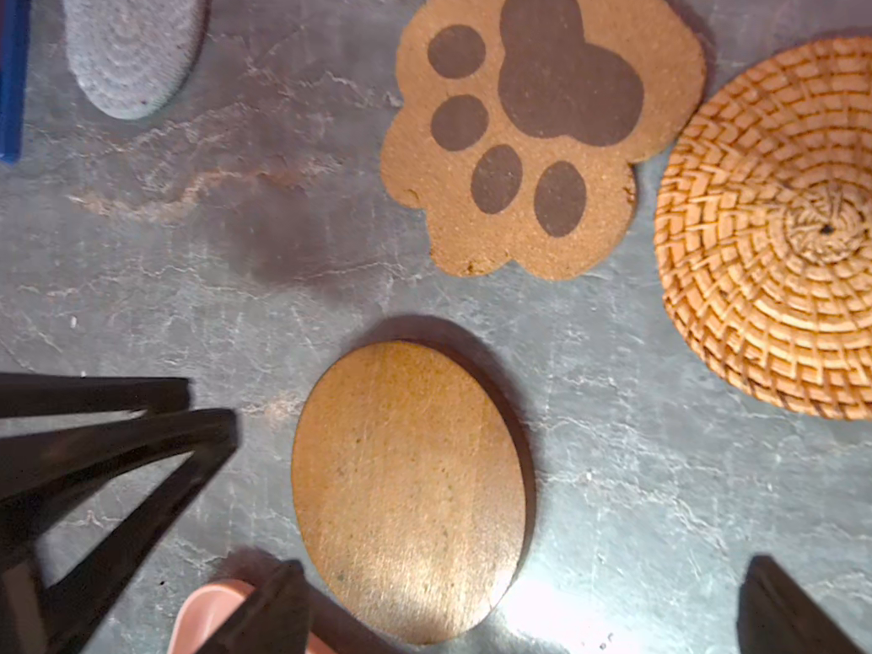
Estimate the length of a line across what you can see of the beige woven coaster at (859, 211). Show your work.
Real span ≈ 10.5 cm
Edge pixels: (860, 38), (860, 418)
Apparent span = 418 - 38 = 380 px
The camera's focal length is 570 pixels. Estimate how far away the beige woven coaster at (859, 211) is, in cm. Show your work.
Distance from the camera = focal length × real span / apparent span = 570 × 10.5 / 380 = 15.8 cm
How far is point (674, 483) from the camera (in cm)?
19.4
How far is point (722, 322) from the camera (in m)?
0.182
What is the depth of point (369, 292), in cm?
24.4
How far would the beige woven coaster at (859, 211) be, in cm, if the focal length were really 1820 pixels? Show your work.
Distance from the camera = focal length × real span / apparent span = 1820 × 10.5 / 380 = 50.3 cm
